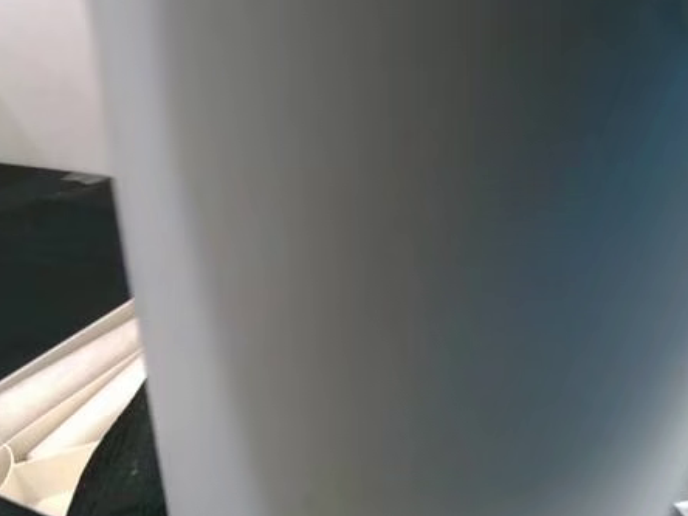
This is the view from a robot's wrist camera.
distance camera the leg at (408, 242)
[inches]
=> 2.2 inches.
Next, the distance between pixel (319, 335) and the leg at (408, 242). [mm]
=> 12 millimeters.
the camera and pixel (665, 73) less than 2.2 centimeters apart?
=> No.
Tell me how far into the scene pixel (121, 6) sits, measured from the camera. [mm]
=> 86 millimeters.
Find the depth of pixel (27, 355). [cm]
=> 51.3 centimeters.
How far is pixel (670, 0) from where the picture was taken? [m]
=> 0.052 meters.
